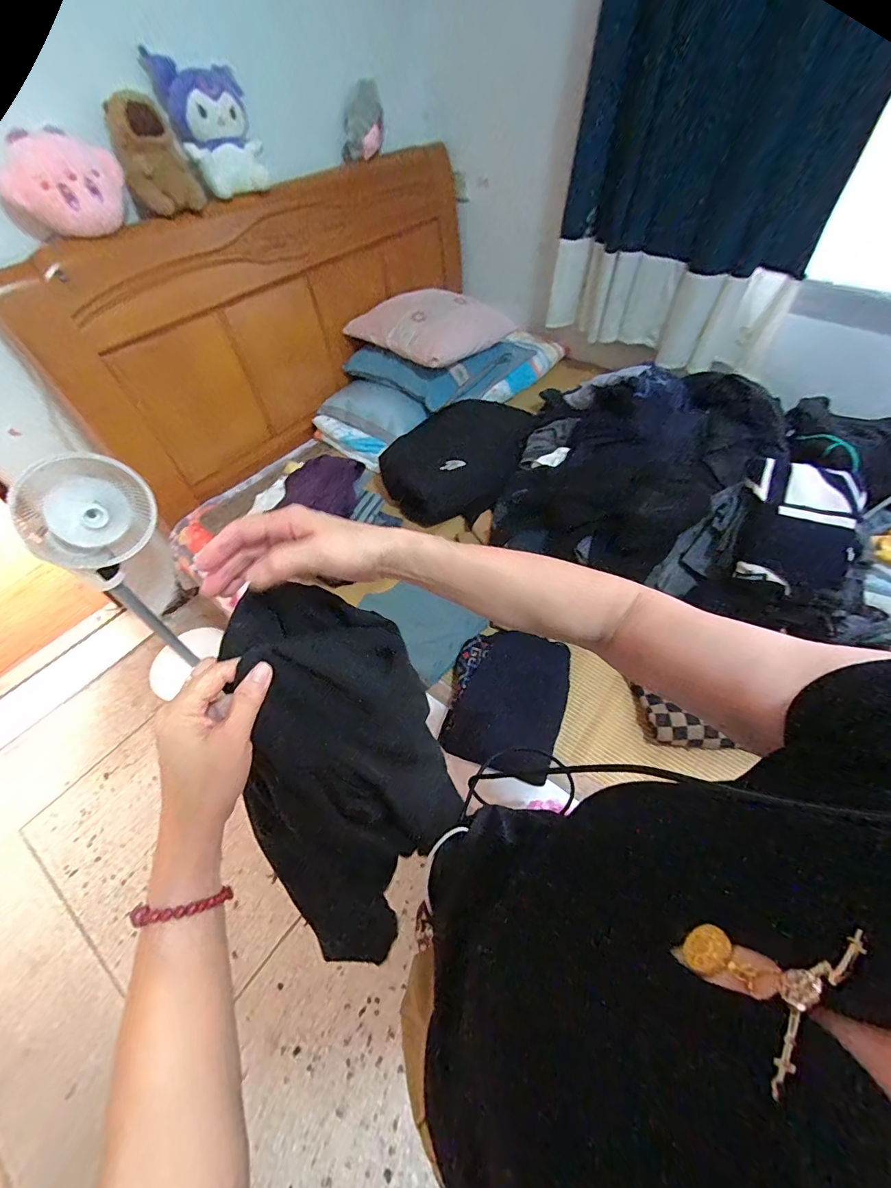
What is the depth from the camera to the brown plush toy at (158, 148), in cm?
98.8
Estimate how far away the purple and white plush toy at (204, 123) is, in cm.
105.7
